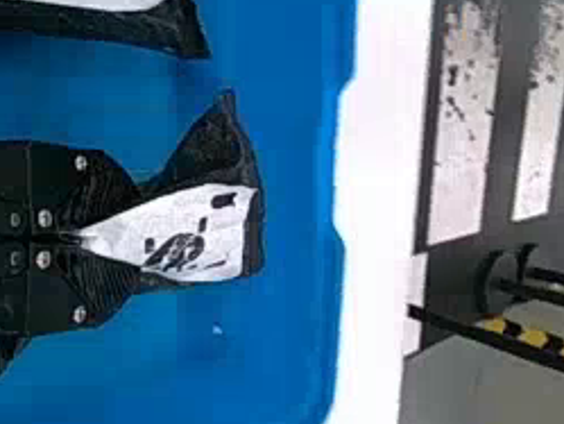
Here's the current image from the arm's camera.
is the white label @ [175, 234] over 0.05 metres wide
No
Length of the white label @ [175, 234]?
Roughly 0.060 metres
